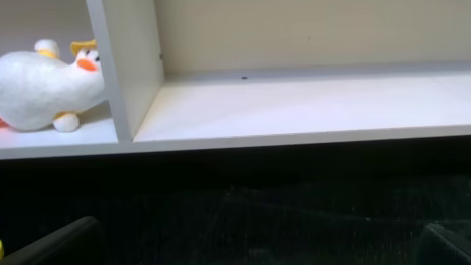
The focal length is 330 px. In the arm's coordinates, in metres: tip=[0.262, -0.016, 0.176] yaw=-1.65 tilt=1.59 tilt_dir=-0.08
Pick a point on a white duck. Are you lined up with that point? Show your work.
White duck: pixel (40, 91)
Where the gripper would land if lowered straight down: below the image
Error right in the image ≈ -0.208 m
Error up in the image ≈ 0.203 m
Image right, in the arm's axes = (cos(yaw), sin(yaw)) = (cos(-1.65), sin(-1.65)) = (-0.079, -0.997)
Image up, in the arm's axes = (-sin(yaw), cos(yaw)) = (0.997, -0.079)
Move = error right × image right + error up × image up = -0.208 × (-0.079, -0.997) + 0.203 × (0.997, -0.079) = (0.219, 0.191) m
Target = tip + move = (0.262, -0.016) + (0.219, 0.191) = (0.481, 0.175) m
Length of the move = √(0.219² + 0.191²) = 0.291 m
Lined up (within 0.02 m)? 0.291 ≥ 0.02, so no
